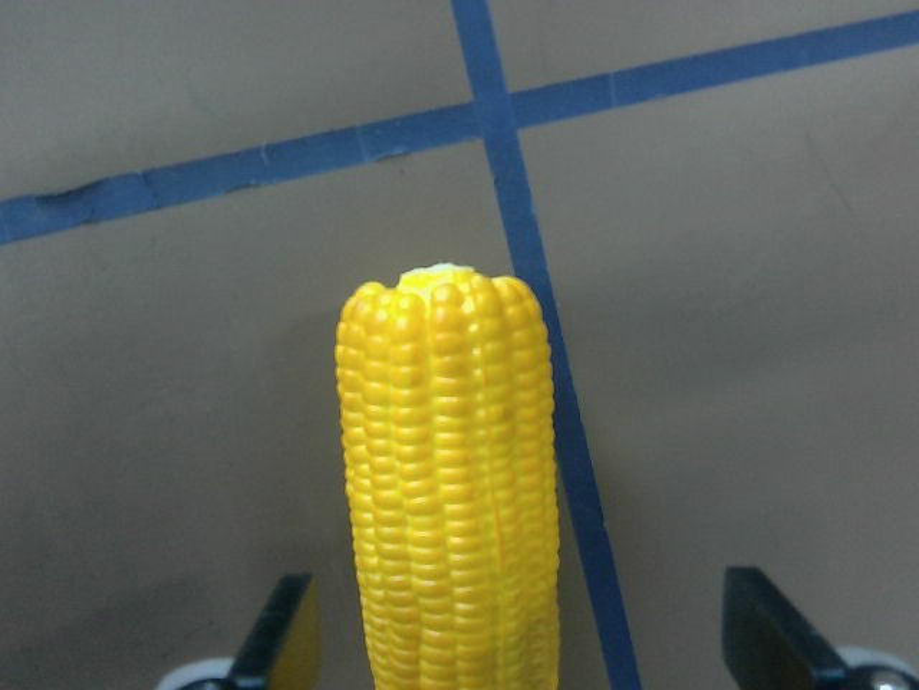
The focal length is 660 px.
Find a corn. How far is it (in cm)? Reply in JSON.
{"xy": [441, 355], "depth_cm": 14.0}
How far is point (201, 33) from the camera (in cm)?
16.5
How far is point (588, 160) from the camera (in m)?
0.19
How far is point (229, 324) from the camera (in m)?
0.17
